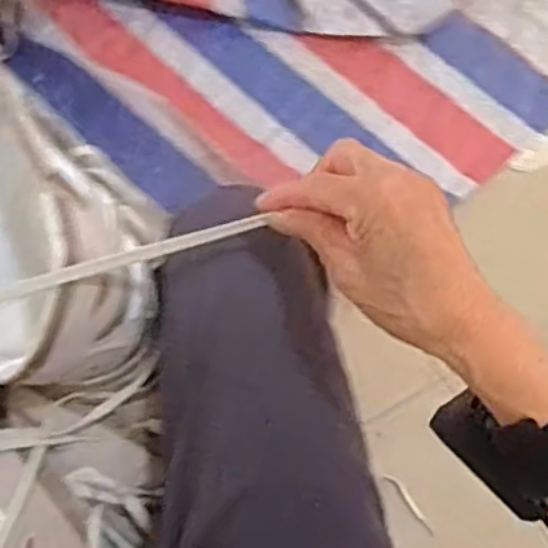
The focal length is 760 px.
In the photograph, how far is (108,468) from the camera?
51.9 cm

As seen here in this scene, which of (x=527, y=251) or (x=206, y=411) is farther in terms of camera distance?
(x=527, y=251)

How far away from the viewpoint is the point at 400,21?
107.3cm

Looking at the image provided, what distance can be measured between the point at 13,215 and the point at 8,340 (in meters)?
0.092

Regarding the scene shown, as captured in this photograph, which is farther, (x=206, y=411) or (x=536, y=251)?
(x=536, y=251)

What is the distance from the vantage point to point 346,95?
3.400ft

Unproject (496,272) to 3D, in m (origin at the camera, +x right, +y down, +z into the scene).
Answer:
(0.281, 0.000, 0.974)

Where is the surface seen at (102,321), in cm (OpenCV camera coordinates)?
(-10.3, 2.9, 44.7)

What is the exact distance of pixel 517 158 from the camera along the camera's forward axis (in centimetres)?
100.7

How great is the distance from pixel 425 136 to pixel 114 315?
0.679 meters

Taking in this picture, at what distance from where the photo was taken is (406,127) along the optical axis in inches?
39.93

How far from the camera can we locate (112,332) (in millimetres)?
455

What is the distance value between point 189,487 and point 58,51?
73.9 cm

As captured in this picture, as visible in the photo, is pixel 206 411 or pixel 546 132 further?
pixel 546 132

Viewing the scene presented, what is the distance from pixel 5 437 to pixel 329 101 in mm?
680

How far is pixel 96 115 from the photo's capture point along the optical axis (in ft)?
3.293

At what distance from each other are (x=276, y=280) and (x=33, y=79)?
0.711 meters

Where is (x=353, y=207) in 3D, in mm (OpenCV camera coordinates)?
(37, -31, 360)

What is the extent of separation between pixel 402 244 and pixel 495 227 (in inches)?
26.43

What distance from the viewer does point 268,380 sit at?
45.0 centimetres

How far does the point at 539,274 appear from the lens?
0.987 meters
